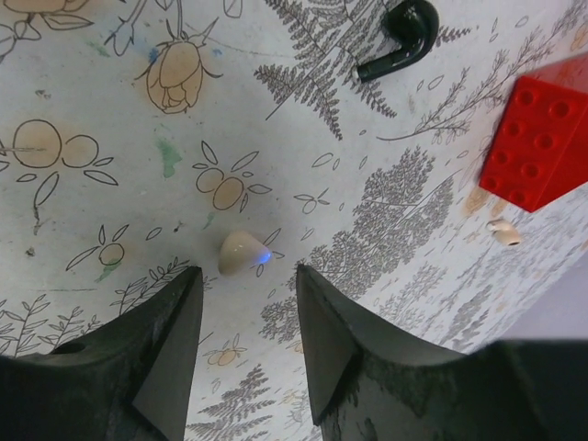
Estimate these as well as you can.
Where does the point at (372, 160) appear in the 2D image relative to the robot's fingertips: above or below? above
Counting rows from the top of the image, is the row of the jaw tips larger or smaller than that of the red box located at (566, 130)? larger
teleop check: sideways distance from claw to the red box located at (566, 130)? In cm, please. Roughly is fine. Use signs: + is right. 15
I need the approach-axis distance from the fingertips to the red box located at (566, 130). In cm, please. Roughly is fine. 7
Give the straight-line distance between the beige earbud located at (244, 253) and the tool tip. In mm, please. 8
